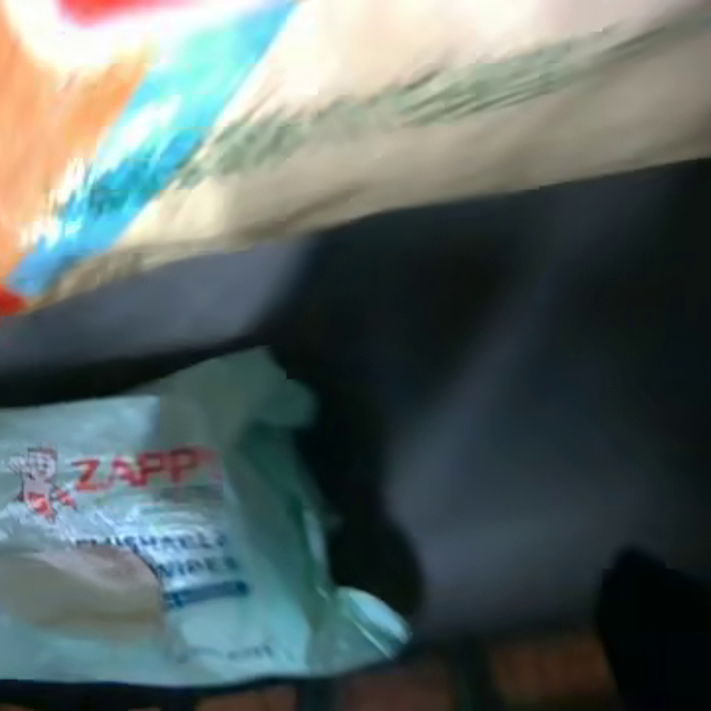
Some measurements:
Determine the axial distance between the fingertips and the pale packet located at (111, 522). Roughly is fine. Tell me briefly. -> The pale packet located at (111, 522) is 0.03 m ahead.
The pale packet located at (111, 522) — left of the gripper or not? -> Yep.
